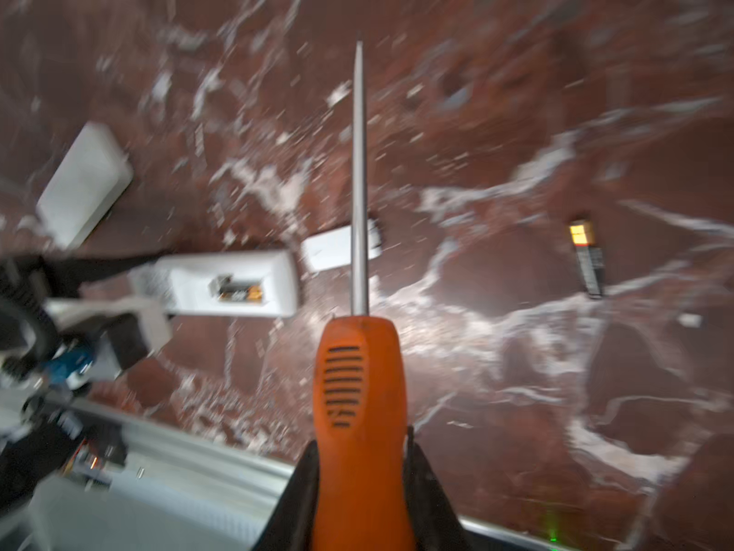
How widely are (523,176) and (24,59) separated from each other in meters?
0.460

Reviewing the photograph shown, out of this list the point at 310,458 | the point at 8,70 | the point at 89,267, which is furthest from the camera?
the point at 8,70

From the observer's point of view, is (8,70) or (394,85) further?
(8,70)

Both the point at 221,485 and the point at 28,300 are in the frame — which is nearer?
the point at 28,300

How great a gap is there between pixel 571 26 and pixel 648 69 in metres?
0.042

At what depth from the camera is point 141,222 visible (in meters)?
0.297

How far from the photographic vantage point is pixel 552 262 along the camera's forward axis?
0.631 ft

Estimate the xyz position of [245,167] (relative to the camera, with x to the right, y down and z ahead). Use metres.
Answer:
(-0.097, -0.080, 0.244)

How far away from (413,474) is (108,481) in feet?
1.986

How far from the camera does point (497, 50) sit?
0.174 metres

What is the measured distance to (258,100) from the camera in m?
0.227

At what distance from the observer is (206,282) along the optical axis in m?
0.262

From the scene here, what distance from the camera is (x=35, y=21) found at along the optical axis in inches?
10.88

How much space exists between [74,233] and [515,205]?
0.407 m

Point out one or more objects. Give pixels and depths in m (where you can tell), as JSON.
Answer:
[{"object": "white battery cover", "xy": [336, 247], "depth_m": 0.230}, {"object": "orange-handled screwdriver", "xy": [358, 382]}]

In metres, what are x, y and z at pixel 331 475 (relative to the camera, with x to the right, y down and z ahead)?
(-0.008, 0.042, 0.069)

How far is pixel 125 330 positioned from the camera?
18.0 centimetres

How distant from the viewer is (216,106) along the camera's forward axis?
0.239m
